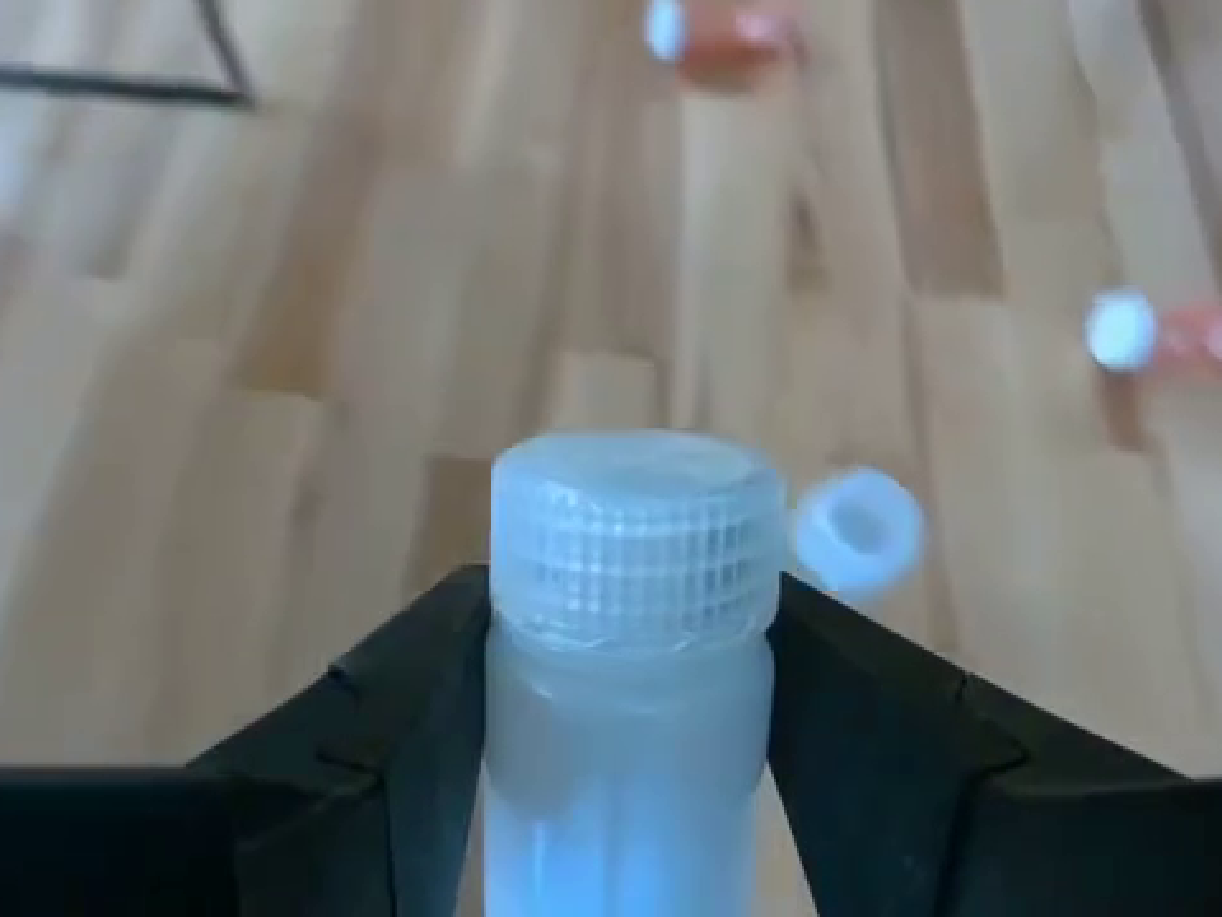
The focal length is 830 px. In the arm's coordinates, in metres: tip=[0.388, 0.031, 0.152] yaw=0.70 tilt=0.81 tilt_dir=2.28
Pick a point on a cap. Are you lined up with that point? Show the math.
Cap: pixel (635, 541)
Going straight down, the gripper lands at: (634, 609)
Gap right in the image ≈ -0.003 m
Gap up in the image ≈ -0.002 m
Image right, in the arm's axes = (cos(yaw), sin(yaw)) = (cos(0.70), sin(0.70)) = (0.765, 0.644)
Image up, in the arm's axes = (-sin(yaw), cos(yaw)) = (-0.644, 0.765)
Move = gap right × image right + gap up × image up = -0.003 × (0.765, 0.644) + (-0.002) × (-0.644, 0.765) = (-0.001, -0.003) m
Goal = tip + move = (0.388, 0.031) + (-0.001, -0.003) = (0.387, 0.028) m
Distance to move = √((-0.001)² + (-0.003)²) = 0.003 m
Lined up (within 0.02 m)? 0.003 < 0.02, so yes
